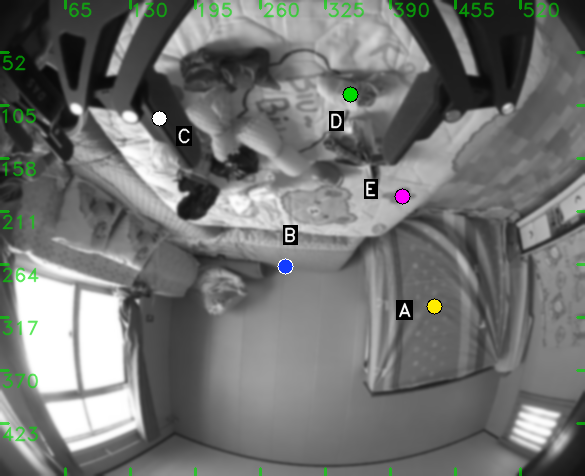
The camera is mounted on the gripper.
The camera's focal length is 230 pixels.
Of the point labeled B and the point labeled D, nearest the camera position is the point labeled D.
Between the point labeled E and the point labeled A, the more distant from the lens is the point labeled A.
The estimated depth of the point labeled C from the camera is 6.7 centimeters.
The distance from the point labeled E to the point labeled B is 183.0 centimeters.
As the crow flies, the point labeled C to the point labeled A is 214.0 centimeters.
